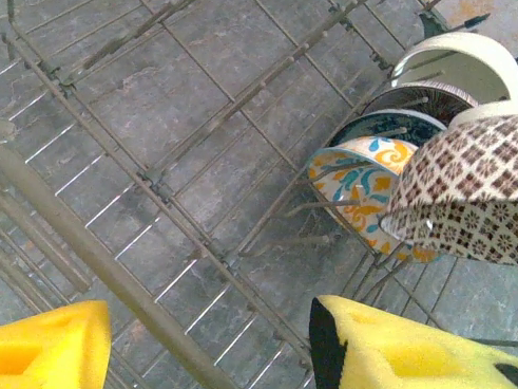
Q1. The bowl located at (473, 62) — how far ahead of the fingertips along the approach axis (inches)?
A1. 12.1 in

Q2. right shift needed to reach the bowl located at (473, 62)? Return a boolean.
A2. true

